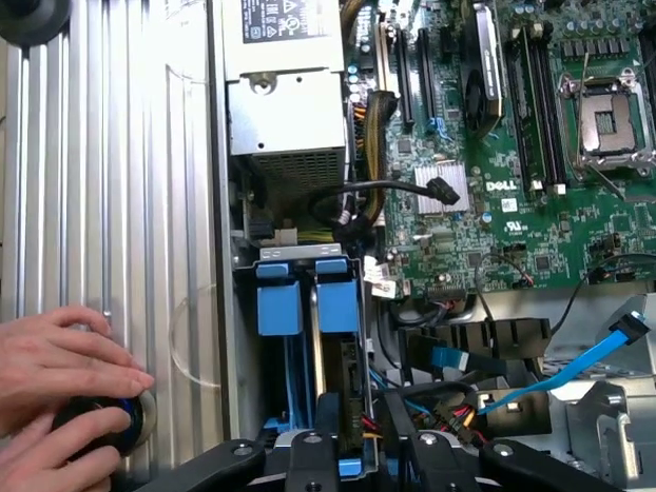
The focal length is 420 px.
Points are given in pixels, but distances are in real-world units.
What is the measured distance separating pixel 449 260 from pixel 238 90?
0.746 ft

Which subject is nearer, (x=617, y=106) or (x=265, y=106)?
(x=265, y=106)

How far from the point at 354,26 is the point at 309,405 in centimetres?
33.8

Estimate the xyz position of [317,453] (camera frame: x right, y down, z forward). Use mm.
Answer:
(-2, 47, 93)

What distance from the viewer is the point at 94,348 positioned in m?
0.336

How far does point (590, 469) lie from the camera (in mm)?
238

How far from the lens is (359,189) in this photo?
28.7 cm

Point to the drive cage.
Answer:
(301,250)

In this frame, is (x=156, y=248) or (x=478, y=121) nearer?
(x=478, y=121)

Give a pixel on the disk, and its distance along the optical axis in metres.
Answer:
(346, 399), 0.221 metres

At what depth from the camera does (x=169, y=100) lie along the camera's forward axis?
416mm

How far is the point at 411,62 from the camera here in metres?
0.388

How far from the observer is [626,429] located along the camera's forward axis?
20.6cm

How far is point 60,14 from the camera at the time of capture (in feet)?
1.400

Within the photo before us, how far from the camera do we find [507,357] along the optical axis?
27.8cm

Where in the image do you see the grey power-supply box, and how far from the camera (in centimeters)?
[285,110], 23.0 centimeters

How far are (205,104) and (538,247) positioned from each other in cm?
34.3

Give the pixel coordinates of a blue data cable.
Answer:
(562,374)

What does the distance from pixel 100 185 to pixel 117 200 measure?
0.077ft

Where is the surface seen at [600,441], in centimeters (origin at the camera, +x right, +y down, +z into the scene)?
(15.4, 11.1, 22.9)

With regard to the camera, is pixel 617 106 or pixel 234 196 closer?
pixel 234 196

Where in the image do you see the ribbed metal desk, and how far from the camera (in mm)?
(110, 152), 411 mm
